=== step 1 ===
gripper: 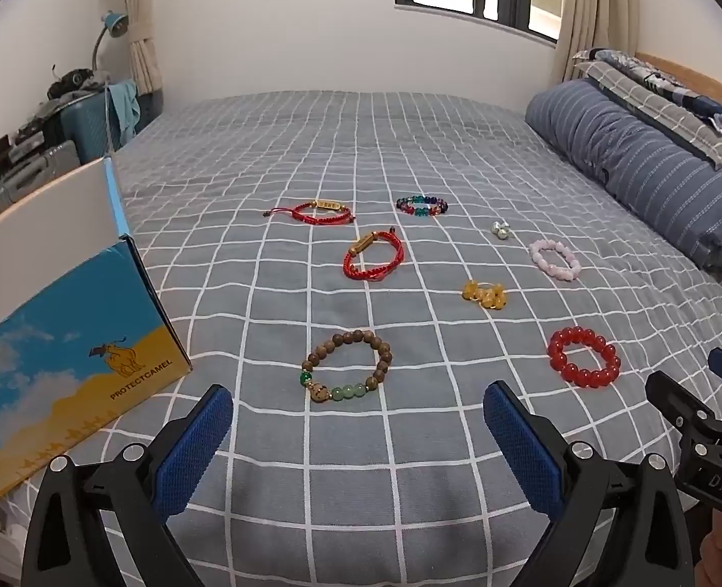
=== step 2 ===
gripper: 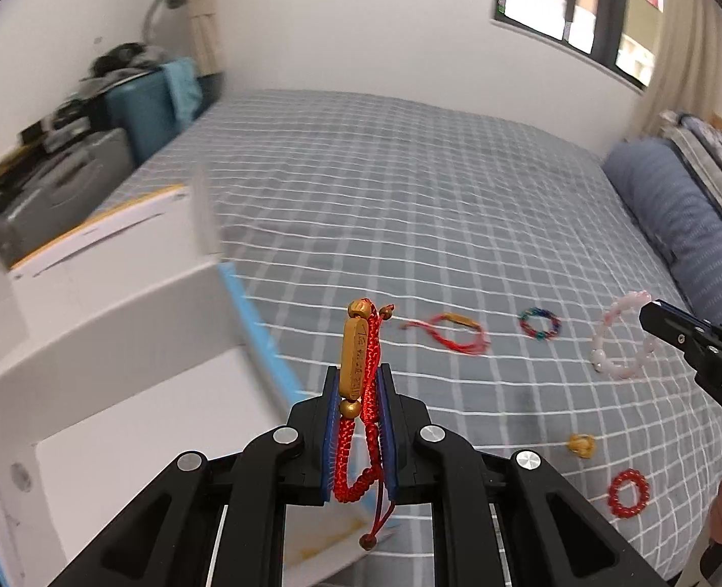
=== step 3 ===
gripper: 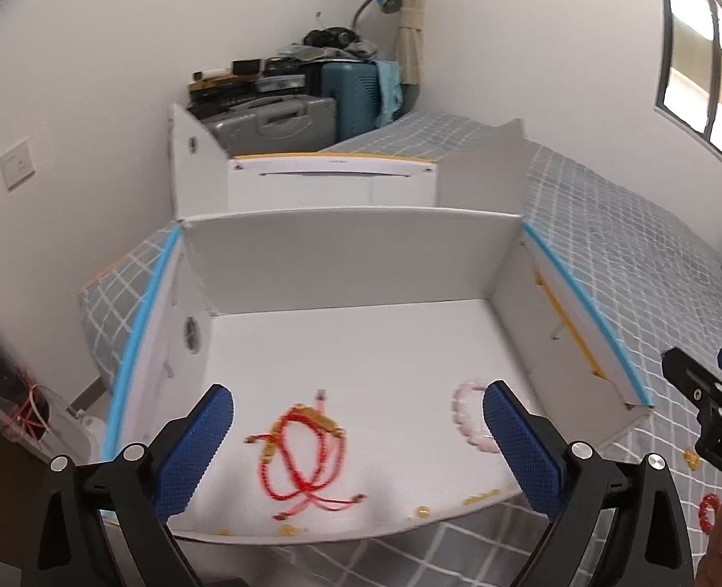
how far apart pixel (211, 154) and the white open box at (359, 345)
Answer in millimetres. 291 mm.
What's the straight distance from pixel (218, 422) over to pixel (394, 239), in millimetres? 224 mm.
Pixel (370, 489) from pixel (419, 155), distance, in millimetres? 821 mm.
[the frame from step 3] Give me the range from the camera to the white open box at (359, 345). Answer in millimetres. 299 mm.
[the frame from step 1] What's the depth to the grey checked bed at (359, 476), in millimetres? 151 mm.
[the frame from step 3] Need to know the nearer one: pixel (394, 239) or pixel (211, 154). Pixel (394, 239).
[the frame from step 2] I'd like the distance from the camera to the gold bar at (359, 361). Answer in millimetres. 105 mm.
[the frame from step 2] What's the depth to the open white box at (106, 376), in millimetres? 212 mm.
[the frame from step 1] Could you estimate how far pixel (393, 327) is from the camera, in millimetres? 233 mm.
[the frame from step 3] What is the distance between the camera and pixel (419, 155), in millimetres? 805 mm.
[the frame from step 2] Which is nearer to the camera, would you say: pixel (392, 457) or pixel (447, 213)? Pixel (392, 457).
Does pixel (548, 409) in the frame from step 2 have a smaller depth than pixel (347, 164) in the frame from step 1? Yes.
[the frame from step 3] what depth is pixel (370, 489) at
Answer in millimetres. 202 mm.
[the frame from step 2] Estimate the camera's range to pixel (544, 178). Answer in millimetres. 752 mm.
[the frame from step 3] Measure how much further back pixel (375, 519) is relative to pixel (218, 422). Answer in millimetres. 91 mm.
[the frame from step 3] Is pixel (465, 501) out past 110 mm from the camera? Yes.
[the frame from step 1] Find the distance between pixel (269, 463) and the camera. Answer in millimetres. 154 mm.
